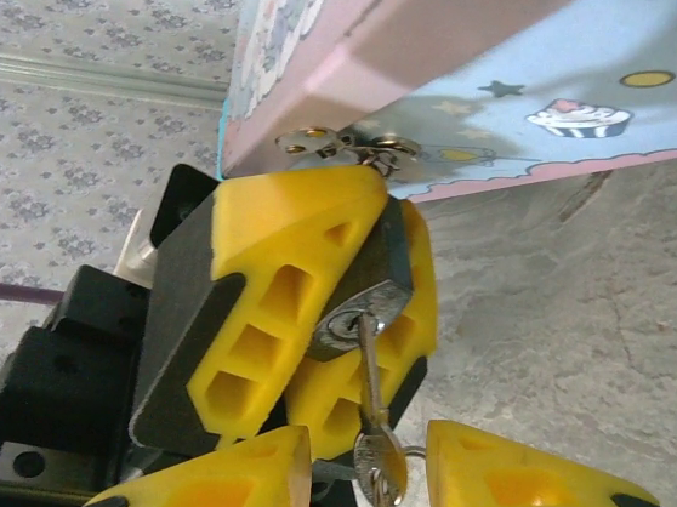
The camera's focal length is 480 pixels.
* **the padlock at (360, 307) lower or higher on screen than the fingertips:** Higher.
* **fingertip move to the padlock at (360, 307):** Left by 0.2 centimetres, up by 2.3 centimetres and forward by 1.5 centimetres.
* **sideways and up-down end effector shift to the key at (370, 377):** Right by 0.0 centimetres and up by 0.8 centimetres.
